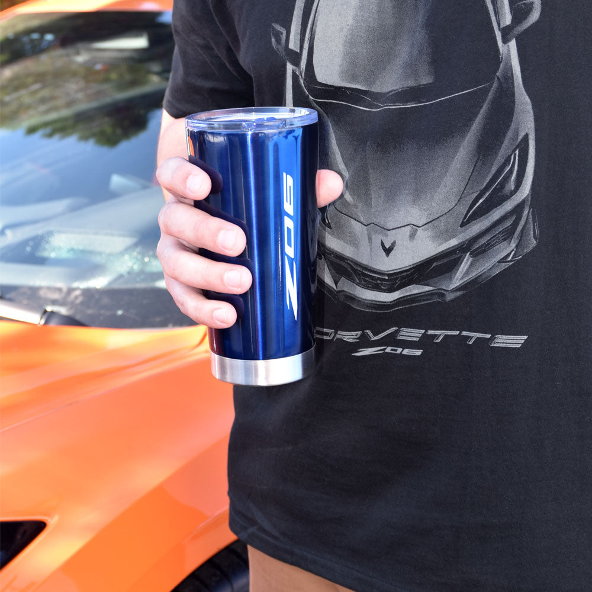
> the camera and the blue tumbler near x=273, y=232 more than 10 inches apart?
Yes.
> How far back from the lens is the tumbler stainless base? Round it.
Around 27 inches.
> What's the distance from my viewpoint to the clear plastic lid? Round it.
Around 26 inches.
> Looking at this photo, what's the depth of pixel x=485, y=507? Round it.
Around 26 inches.
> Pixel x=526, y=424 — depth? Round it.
Around 26 inches.
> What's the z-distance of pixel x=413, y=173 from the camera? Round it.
Around 26 inches.
